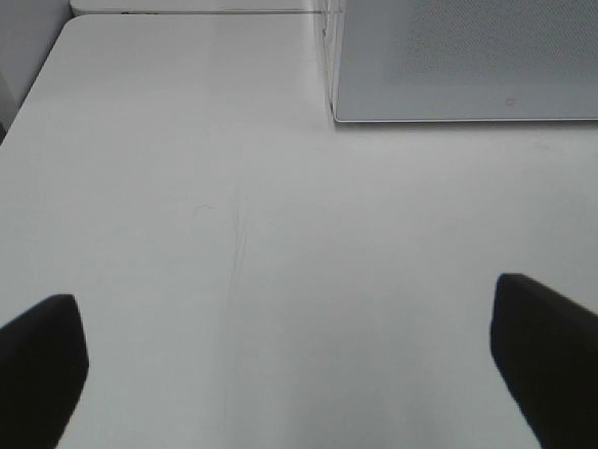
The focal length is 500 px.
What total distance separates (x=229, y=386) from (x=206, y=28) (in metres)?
0.487

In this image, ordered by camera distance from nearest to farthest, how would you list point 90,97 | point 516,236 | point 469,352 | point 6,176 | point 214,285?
point 469,352 → point 214,285 → point 516,236 → point 6,176 → point 90,97

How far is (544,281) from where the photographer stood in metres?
0.427

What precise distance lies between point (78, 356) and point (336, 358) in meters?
0.286

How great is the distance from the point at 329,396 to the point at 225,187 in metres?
0.219

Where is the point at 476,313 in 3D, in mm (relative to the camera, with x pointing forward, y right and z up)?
(409, 140, -70)

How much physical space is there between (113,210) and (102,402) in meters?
0.177

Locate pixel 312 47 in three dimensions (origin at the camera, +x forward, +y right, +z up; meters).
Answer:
(0.639, 0.018, 0.227)

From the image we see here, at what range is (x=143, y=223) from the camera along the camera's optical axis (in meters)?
0.460

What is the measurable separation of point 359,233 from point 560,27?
0.828 ft

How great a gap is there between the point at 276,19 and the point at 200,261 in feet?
1.312

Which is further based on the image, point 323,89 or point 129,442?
point 323,89

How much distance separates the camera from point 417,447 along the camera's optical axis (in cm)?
34.7

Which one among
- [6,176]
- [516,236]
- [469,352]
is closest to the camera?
[469,352]

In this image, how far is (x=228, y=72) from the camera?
60.5 centimetres

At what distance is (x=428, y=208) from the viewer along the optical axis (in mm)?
474

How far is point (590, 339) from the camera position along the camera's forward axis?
0.090 metres

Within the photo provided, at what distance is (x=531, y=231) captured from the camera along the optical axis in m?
0.459

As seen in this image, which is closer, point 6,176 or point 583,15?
point 583,15

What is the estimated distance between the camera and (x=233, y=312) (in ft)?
1.332

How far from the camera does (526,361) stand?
0.110 meters

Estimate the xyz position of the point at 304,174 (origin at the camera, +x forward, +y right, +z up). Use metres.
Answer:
(0.500, 0.006, 0.049)

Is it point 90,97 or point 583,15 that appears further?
point 90,97
